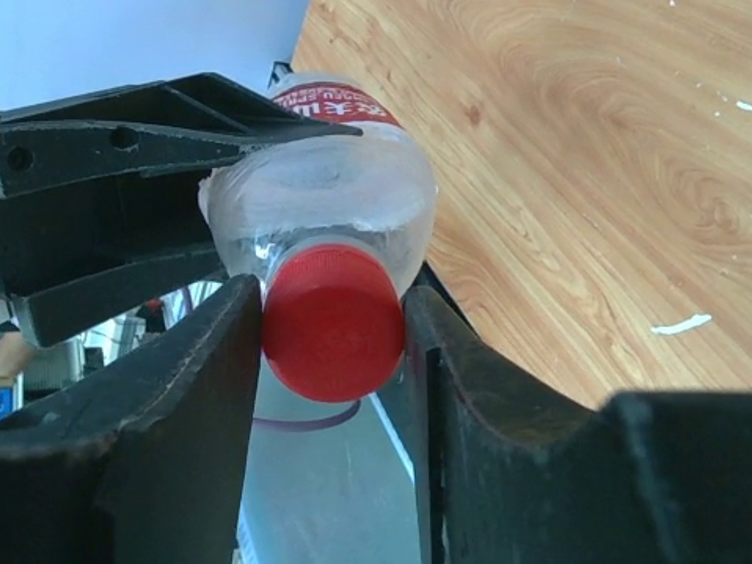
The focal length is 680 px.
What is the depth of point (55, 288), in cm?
22.3
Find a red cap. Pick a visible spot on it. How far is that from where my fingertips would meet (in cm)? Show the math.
Where the fingertips would meet: pixel (331, 291), depth ≈ 14.9 cm
Red cap: pixel (330, 303), depth ≈ 14.0 cm
Forward = object depth - fingertip depth = 14.0 - 14.9 = -0.9 cm
Right of the fingertips ≈ 0.0 cm
Down from the fingertips ≈ 0.2 cm
Total distance = √(forward² + right² + down²) = √((-0.9)² + 0.0² + 0.2²) = 0.9 cm
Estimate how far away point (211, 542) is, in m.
0.10
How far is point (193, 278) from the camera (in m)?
0.24
